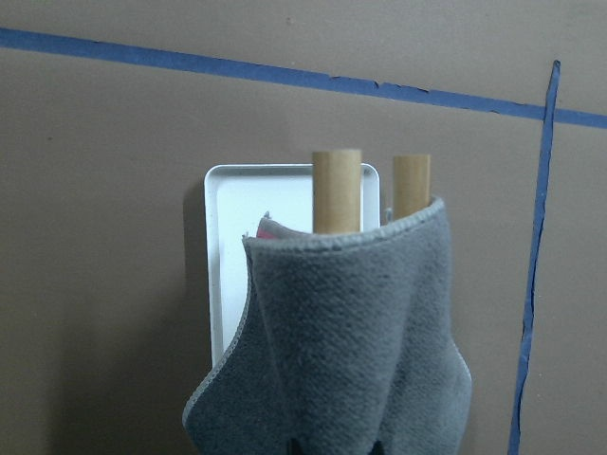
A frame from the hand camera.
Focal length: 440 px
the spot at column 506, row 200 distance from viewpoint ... 12 inches
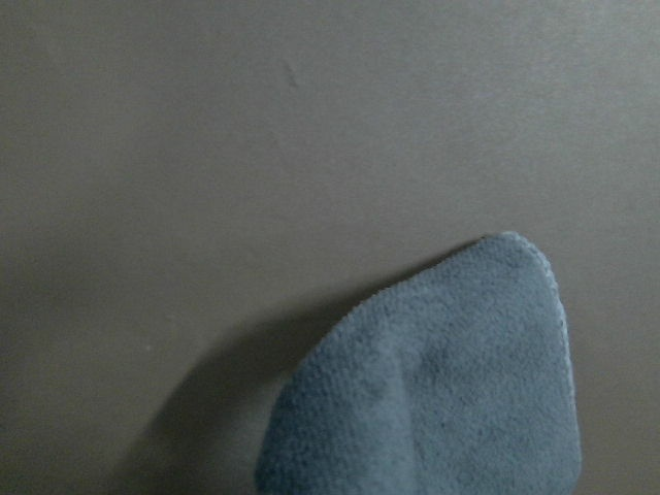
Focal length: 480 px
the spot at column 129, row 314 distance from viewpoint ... 6 inches
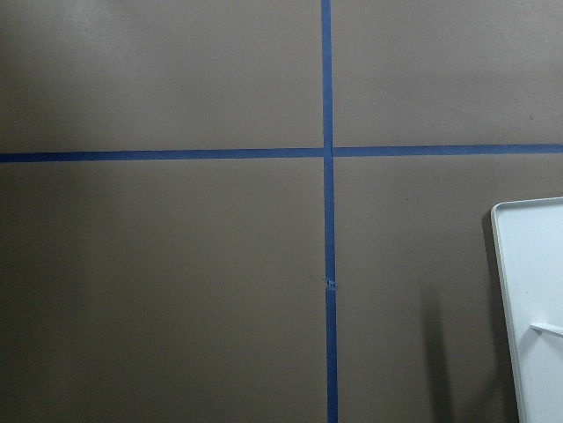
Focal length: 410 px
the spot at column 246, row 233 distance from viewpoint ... 16 inches
